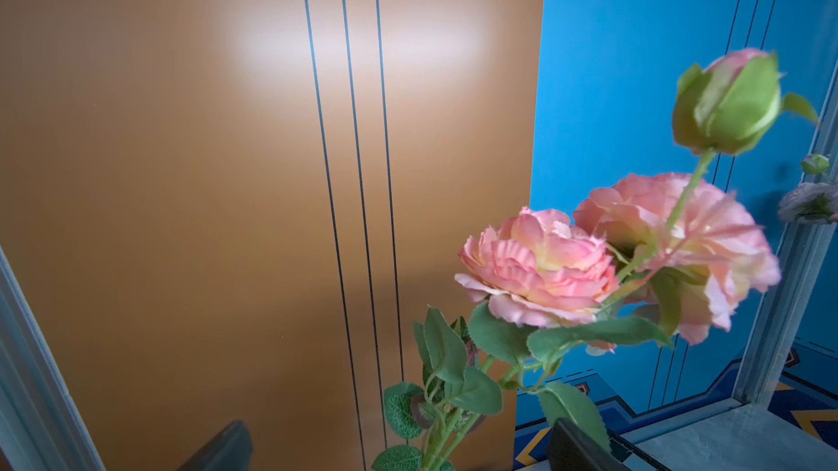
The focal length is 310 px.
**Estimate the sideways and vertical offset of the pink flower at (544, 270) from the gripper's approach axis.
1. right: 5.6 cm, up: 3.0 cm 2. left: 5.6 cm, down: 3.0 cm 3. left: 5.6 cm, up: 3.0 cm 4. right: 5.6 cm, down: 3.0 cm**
1

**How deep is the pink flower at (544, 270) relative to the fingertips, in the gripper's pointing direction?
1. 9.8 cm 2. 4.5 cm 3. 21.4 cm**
2

